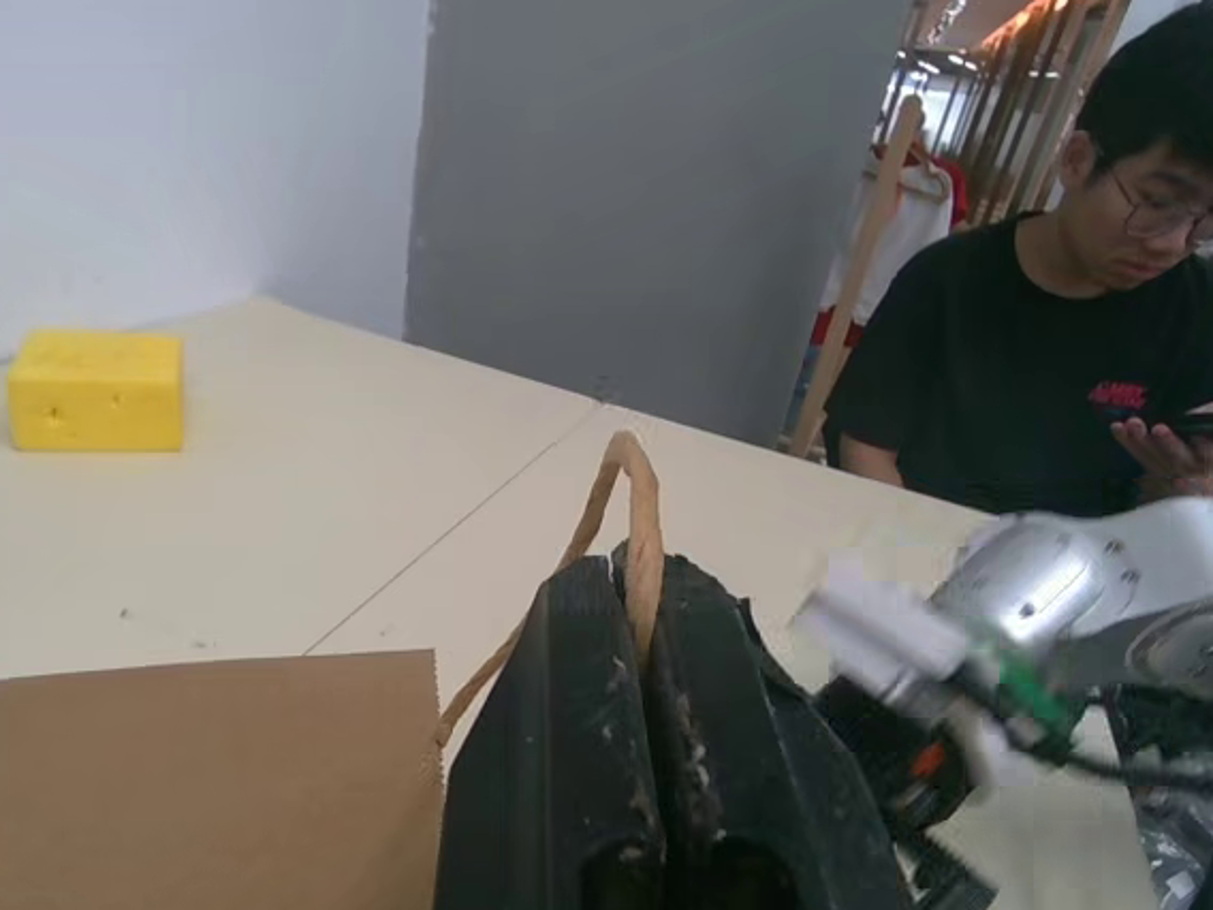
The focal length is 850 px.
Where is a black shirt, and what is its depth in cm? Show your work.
Location: (994, 383)
Edge pixels: (862, 337), (1197, 405)
Size in the image = √((1197 − 862)² + (405 − 337)²) = 342 px
Actual size ≈ 35.0 cm
Depth = focal length × actual size / size in the image = 850 × 35.0 / 342 = 87.0 cm
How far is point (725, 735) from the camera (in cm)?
6.2
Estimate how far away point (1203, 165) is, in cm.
77.7
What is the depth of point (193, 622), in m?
0.406
